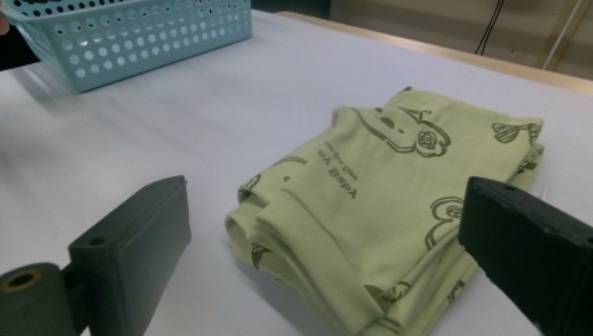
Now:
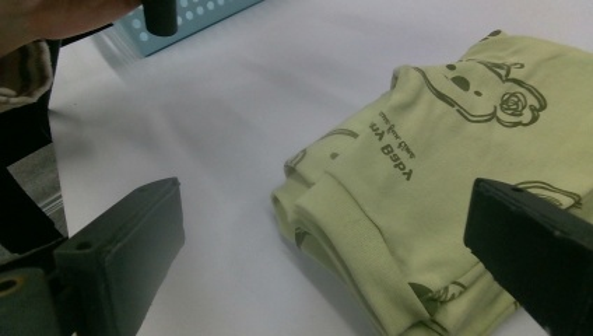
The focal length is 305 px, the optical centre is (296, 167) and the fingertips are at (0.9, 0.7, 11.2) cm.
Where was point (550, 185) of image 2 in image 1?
[461, 199]
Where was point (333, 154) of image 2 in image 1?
[286, 177]
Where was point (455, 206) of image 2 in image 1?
[394, 219]
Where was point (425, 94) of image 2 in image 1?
[361, 129]
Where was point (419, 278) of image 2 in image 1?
[371, 280]
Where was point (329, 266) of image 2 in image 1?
[289, 278]
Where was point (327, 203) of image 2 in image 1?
[287, 215]
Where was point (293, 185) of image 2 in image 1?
[248, 207]
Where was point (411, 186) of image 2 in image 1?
[357, 203]
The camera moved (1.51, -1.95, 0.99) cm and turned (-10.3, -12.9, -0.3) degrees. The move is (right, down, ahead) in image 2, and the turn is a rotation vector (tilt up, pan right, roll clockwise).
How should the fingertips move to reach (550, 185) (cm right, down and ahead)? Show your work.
Match in image 1: (461, 199)
Lens distortion: small
Without the rotation = (461, 199) rotated by (10.3, 12.9, 0.3) degrees = (563, 146)
Shift in y = 146 − 185 = -39 px
Pixels from centre = 146 − 167 = -21 px
Depth = (focal length × move down − pixels from centre × move ahead) ÷ shift = (305 × (-1.95) − (-21) × 0.99) ÷ (-39) = (-594.75 − (-20.79)) ÷ (-39) = -573.96 ÷ (-39) = 14.7 cm
Right of the camera ≈ 12.4 cm
Down from the camera ≈ 0.9 cm
Offset = (right, down, depth) − fingertips = (12.4, 0.9, 14.7) − (0.9, 0.7, 11.2) = (11.5, 0.2, 3.5) cm
Between the fingers? no
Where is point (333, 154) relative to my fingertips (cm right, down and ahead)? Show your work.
Match in image 1: (286, 177)
Lens distortion: small
Without the rotation = (286, 177) rotated by (10.3, 12.9, 0.3) degrees = (356, 121)
Shift in y = 121 − 154 = -33 px
Pixels from centre = 121 − 167 = -46 px
Depth = (focal length × move down − pixels from centre × move ahead) ÷ shift = (305 × (-1.95) − (-46) × 0.99) ÷ (-33) = (-594.75 − (-45.54)) ÷ (-33) = -549.21 ÷ (-33) = 16.6 cm
Right of the camera = (x − centre x) × depth ÷ focal length = (333 − 296) × 16.6 ÷ 305 = 2.0 cm
Down from the camera = (y − centre y) × depth ÷ focal length = (154 − 167) × 16.6 ÷ 305 = -0.7 cm
Offset = (right, down, depth) − fingertips = (2.0, -0.7, 16.6) − (0.9, 0.7, 11.2) = (1.1, -1.4, 5.4) cm
Between the fingers? no
